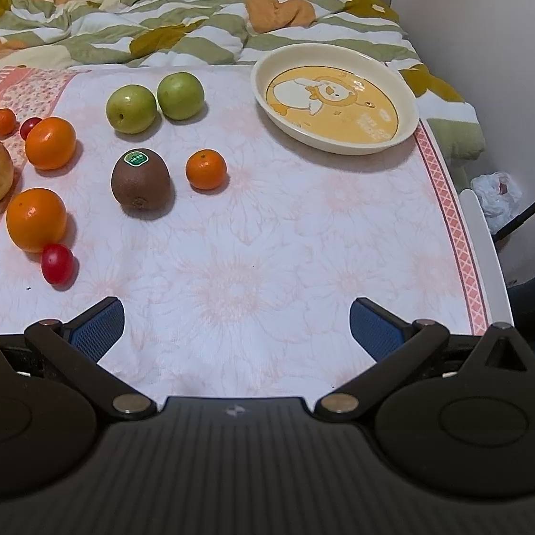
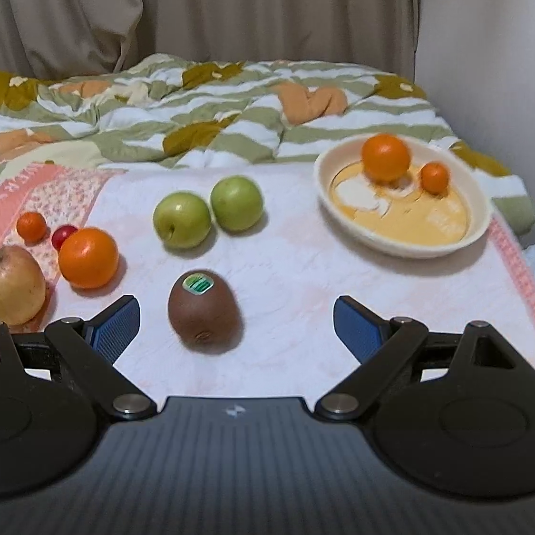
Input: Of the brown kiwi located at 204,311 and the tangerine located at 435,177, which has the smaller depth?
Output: The brown kiwi.
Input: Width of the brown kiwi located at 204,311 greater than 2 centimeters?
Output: Yes.
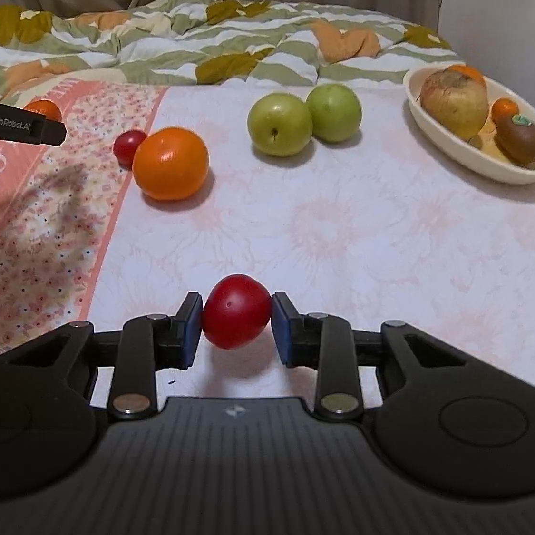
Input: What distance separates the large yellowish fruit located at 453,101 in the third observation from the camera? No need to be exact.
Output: 26 centimeters.
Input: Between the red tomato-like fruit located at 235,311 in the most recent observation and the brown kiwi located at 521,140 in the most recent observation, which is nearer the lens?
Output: The red tomato-like fruit.
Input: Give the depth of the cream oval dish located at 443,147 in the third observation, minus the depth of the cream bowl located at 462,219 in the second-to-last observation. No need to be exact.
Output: -5 centimeters.
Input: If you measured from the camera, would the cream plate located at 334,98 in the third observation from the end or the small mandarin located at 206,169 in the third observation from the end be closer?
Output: The small mandarin.
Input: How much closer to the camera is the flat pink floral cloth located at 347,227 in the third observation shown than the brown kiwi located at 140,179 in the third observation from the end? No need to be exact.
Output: 4 centimeters.
